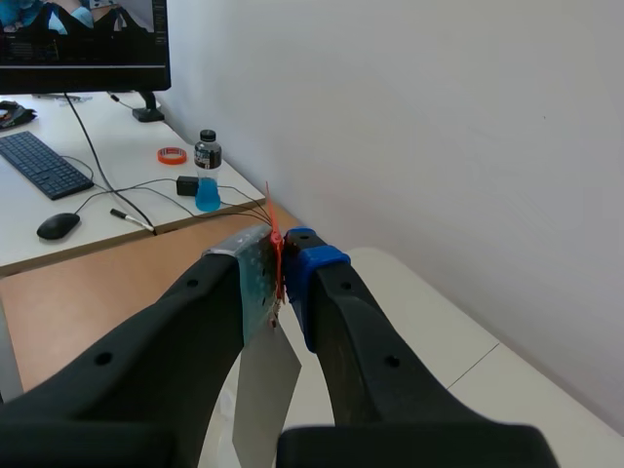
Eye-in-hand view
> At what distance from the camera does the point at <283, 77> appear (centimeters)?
97.5
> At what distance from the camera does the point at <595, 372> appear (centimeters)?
59.2
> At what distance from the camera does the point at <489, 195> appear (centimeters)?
64.4
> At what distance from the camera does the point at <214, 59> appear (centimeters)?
121.8
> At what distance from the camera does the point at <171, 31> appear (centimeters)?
139.6
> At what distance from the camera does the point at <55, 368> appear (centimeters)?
65.4
